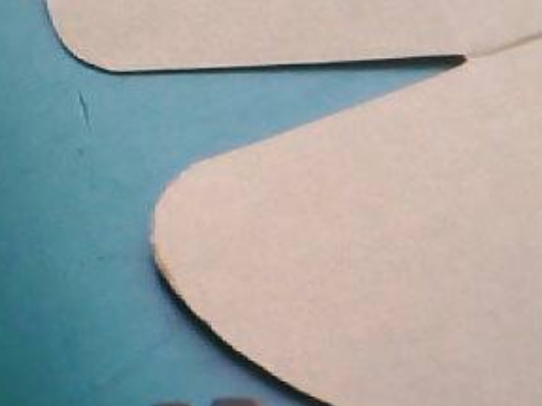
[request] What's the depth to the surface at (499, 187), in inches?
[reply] 9.4 inches from the camera.
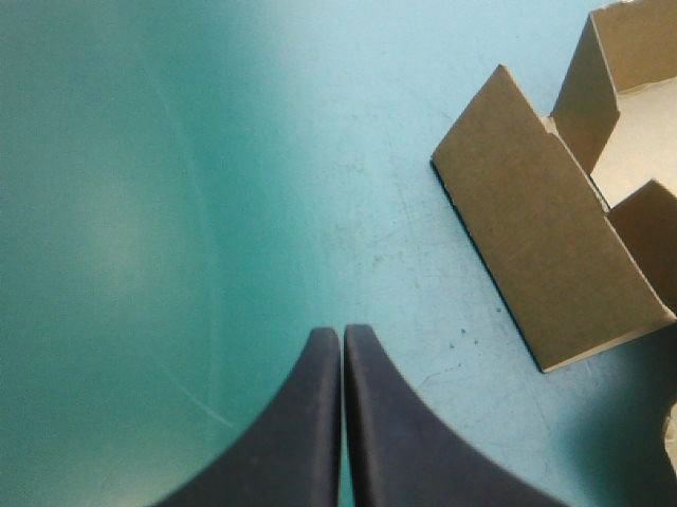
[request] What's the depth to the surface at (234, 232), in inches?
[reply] 16.2 inches from the camera.
